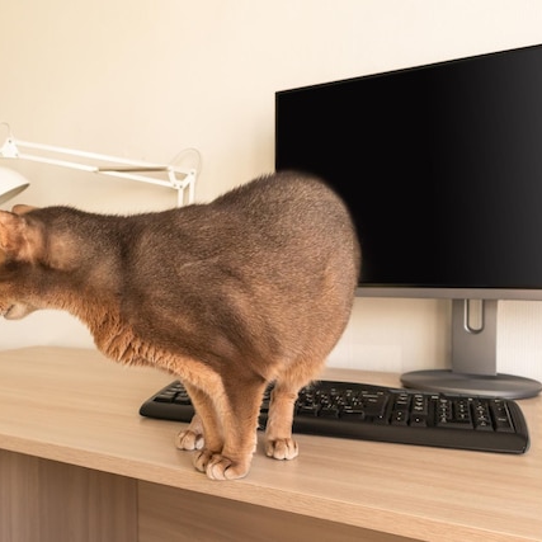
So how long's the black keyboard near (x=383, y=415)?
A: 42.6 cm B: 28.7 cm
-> A: 42.6 cm
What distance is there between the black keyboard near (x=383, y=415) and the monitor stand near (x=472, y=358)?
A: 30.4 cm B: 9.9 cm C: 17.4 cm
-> A: 30.4 cm
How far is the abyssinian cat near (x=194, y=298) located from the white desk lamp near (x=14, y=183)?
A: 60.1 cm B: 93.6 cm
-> A: 60.1 cm
